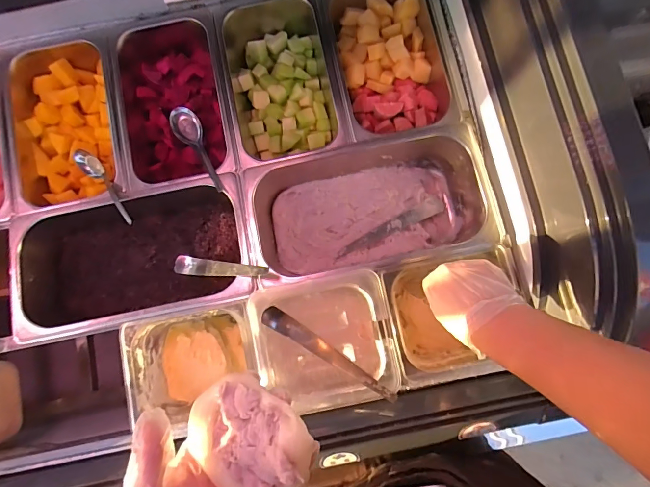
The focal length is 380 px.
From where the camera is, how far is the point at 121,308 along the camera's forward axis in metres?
0.572

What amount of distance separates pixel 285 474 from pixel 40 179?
1.974 feet

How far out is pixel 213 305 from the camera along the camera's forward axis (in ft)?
1.700

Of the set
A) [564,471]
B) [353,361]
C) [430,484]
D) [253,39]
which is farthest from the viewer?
[564,471]

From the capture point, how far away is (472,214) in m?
0.554

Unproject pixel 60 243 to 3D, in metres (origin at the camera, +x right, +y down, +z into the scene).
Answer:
(-0.421, -0.001, 0.605)

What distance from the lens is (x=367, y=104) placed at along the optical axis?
22.94 inches

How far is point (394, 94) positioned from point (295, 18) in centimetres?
22.7

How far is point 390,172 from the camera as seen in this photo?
59.5 cm

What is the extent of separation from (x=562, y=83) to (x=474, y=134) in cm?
14.5

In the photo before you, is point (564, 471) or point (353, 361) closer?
point (353, 361)

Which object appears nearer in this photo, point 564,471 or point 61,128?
point 61,128

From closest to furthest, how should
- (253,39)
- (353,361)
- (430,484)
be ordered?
(430,484) < (353,361) < (253,39)

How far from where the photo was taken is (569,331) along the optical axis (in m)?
0.326

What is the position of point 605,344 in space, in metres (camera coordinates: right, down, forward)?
(0.222, 0.079, 0.303)

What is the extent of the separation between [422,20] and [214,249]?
48.0 cm

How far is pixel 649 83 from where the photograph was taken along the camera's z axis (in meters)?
0.516

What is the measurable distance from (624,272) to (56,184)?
763 millimetres

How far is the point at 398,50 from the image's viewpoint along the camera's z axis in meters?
0.580

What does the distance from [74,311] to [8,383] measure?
0.152 m

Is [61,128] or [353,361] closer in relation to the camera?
[353,361]

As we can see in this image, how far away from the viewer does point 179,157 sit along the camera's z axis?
2.010ft

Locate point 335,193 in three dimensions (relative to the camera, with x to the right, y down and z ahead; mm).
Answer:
(16, -80, 601)
